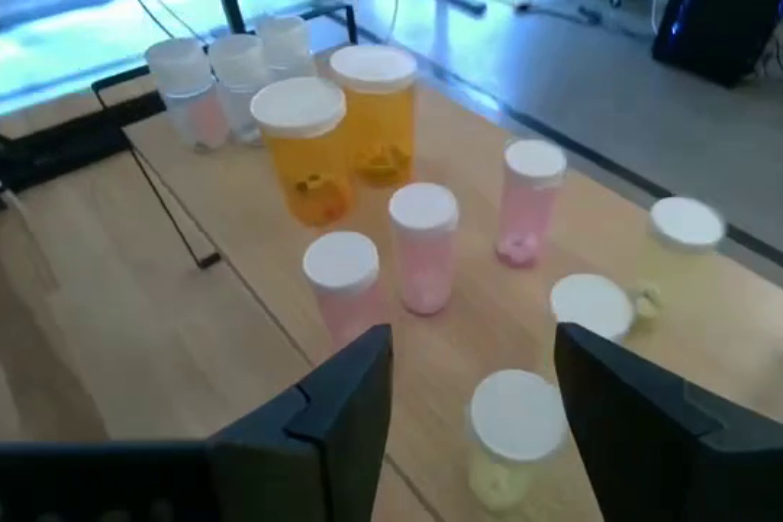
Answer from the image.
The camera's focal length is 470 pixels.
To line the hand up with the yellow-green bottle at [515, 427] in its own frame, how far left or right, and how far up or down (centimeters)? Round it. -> It's 1 cm to the right and 3 cm down.
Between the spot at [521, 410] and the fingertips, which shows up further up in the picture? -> The fingertips are further up in the picture.
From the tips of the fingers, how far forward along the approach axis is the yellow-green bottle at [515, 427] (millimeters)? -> I'd say 7 mm.
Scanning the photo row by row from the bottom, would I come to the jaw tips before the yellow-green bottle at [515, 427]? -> No.
